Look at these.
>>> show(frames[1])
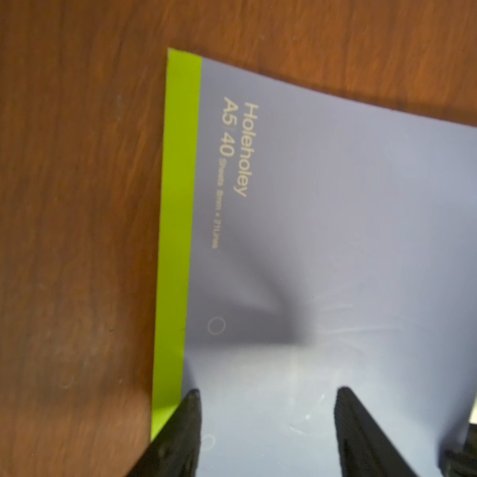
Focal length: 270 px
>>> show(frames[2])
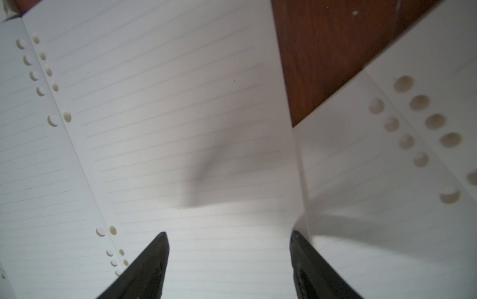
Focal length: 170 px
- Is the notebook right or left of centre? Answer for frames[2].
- Right
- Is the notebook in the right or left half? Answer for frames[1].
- Right
